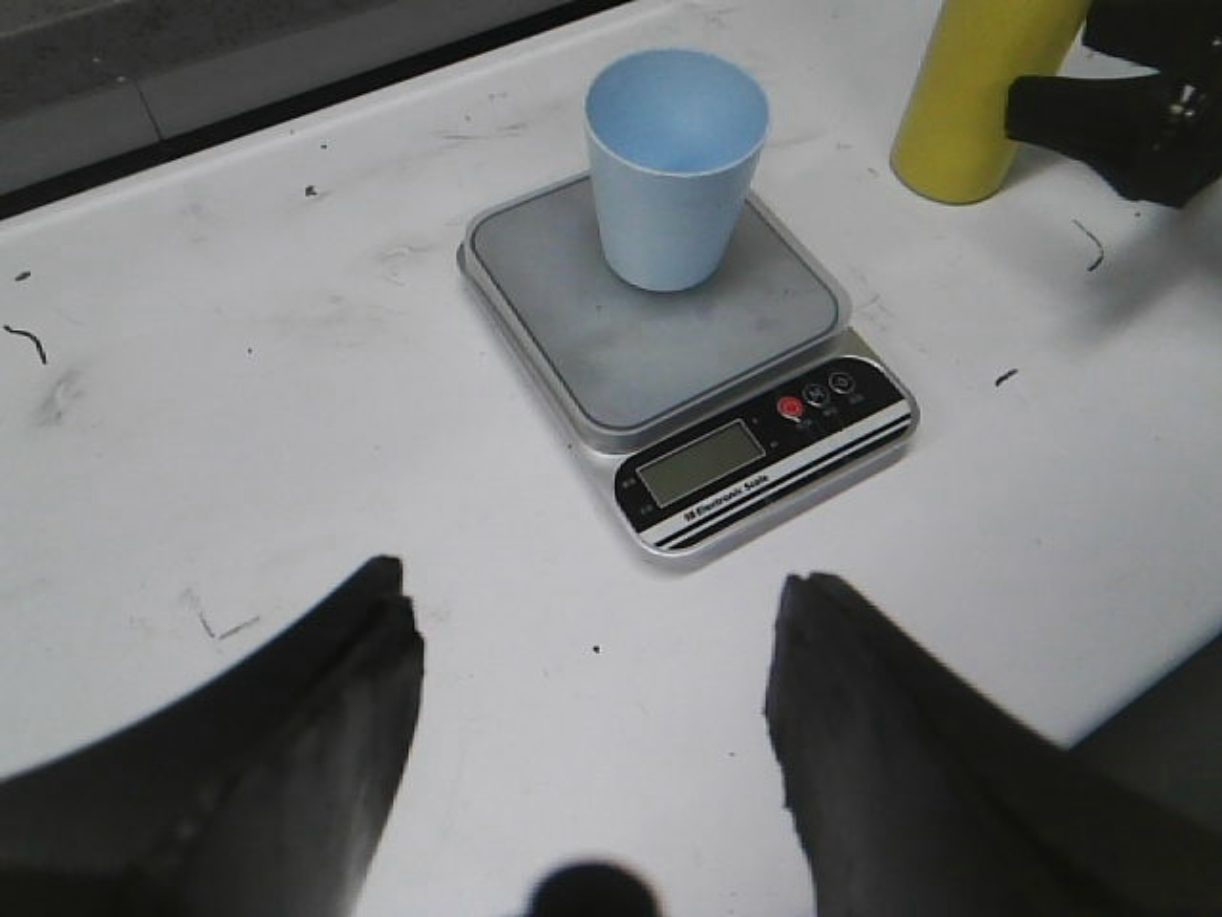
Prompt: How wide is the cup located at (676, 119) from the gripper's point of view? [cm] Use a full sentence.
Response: The cup located at (676, 119) has a width of 6.6 cm.

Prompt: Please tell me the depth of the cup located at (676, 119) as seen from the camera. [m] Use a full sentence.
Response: The z-distance from the camera to the cup located at (676, 119) is 0.414 m.

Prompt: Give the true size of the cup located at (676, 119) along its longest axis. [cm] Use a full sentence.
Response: At its longest, the cup located at (676, 119) measures roughly 10.1 cm.

